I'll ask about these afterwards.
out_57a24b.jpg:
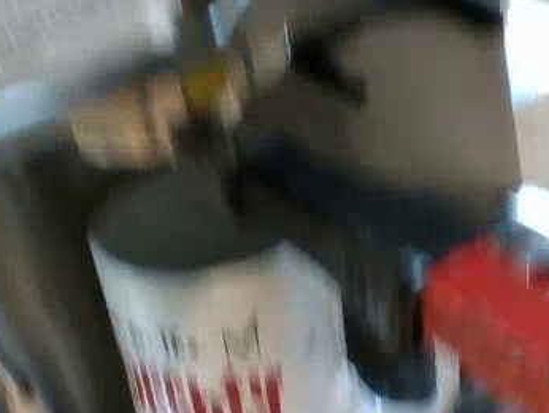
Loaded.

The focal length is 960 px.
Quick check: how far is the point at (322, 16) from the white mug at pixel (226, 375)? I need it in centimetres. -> The distance of the point at (322, 16) from the white mug at pixel (226, 375) is about 12.6cm.
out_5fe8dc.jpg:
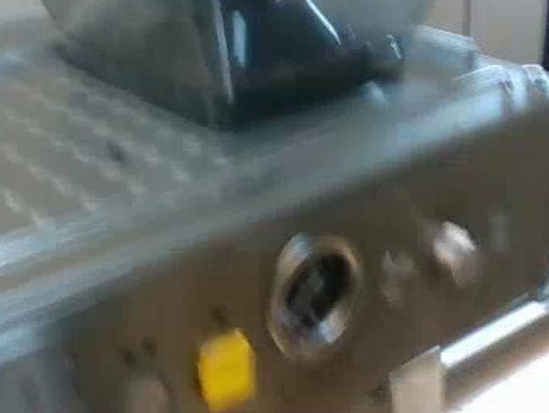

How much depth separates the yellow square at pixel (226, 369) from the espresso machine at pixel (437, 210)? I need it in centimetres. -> The depth gap between the yellow square at pixel (226, 369) and the farther espresso machine at pixel (437, 210) is 5.5cm.
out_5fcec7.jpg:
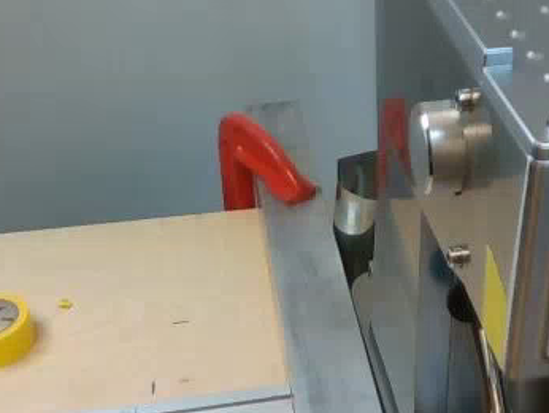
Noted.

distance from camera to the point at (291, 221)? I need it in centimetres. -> Looking through the camera, the point at (291, 221) is about 73.9cm away.
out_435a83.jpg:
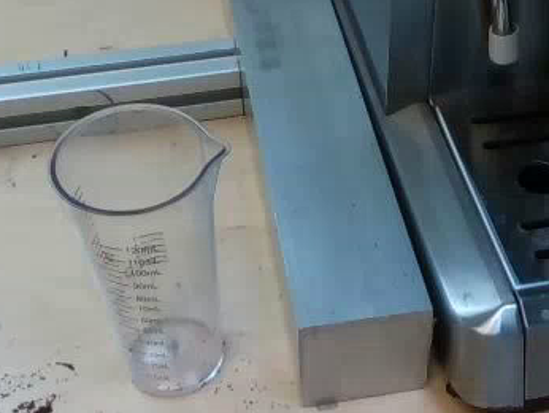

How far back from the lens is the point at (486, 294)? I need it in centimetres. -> The camera depth at the point at (486, 294) is 35.0cm.
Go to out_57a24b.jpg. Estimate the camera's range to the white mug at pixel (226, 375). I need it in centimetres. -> The depth of the white mug at pixel (226, 375) is 31.1cm.
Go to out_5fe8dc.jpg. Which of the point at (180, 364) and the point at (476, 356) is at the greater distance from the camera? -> Of the pair the point at (180, 364) and the point at (476, 356), the one farther out is the point at (476, 356).
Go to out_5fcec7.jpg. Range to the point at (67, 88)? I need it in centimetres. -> The point at (67, 88) sits 91.2cm from the camera.
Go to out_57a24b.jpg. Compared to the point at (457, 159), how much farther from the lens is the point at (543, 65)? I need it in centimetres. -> The camera's distance to the point at (543, 65) is greater than its distance to the point at (457, 159) by 9.6cm.
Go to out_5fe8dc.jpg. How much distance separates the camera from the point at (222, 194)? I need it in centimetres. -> The camera is separated from the point at (222, 194) by 32.3cm.
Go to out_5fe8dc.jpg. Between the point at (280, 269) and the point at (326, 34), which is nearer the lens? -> Between the point at (326, 34) and the point at (280, 269), the lens is nearest to the point at (280, 269).
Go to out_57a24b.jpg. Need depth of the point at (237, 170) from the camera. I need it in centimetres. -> Seen from the camera, the point at (237, 170) lies at a depth of 24.6cm.
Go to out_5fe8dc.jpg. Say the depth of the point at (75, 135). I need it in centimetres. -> The distance between the lens and the point at (75, 135) is 37.4cm.
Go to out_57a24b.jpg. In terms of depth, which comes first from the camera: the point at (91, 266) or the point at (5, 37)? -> Of the point at (91, 266) and the point at (5, 37), nearest the camera position is the point at (5, 37).
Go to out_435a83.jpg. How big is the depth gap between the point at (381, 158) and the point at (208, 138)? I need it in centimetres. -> Compared with the point at (208, 138), the point at (381, 158) is farther from the lens by 8.1cm.
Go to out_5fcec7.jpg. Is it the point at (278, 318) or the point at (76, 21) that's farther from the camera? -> Measured from the camera, the farther of the point at (278, 318) and the point at (76, 21) is the point at (76, 21).
